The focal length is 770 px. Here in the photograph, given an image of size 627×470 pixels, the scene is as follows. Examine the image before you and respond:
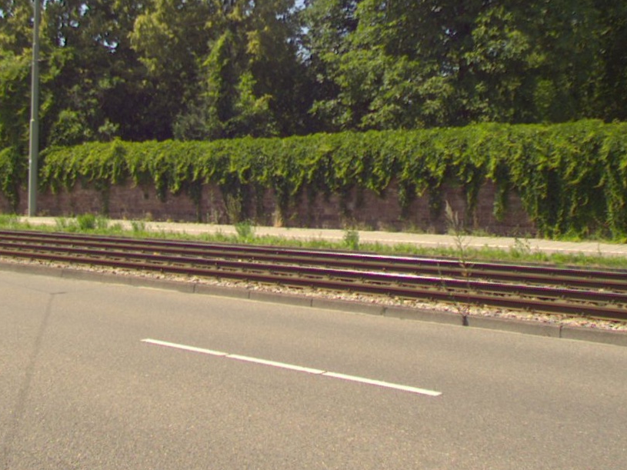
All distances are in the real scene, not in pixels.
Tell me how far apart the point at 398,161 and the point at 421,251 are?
5.74m

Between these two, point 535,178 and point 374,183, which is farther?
point 374,183

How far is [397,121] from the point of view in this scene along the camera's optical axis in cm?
2607

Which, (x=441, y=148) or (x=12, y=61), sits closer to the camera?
(x=441, y=148)

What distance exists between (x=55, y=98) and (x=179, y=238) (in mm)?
15756

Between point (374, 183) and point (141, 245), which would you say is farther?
point (374, 183)

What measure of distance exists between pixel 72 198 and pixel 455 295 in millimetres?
23649

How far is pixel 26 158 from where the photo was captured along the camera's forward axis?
32394 millimetres

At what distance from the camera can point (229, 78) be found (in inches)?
1147

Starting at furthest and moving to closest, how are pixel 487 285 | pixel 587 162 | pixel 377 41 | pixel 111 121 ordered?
pixel 111 121 > pixel 377 41 > pixel 587 162 > pixel 487 285

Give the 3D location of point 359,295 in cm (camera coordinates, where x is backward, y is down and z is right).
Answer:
(-1108, 81, 61)

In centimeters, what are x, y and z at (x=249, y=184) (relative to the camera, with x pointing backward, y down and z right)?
(-2564, -166, -217)

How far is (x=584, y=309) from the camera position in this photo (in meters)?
9.80

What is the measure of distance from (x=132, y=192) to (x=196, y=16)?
9.89 m

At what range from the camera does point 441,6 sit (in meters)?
29.0

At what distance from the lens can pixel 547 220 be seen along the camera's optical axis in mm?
20619

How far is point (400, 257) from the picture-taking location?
55.3ft

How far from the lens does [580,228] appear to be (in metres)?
20.3

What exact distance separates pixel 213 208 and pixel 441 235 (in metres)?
8.41

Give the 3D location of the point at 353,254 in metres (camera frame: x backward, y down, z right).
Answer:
(-17.59, 0.40, 0.84)

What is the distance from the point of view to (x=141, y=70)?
1424 inches

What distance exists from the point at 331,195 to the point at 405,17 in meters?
5.93

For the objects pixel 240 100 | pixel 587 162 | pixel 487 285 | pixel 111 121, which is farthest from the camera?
pixel 111 121
